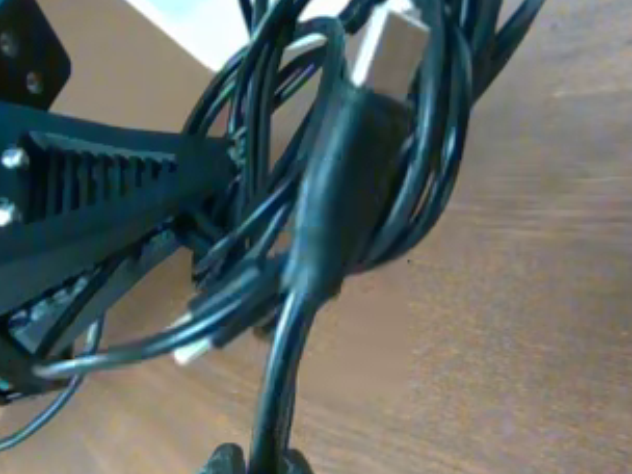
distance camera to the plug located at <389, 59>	10.2 cm
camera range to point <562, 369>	33.3 cm
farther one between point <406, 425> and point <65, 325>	Point <406, 425>
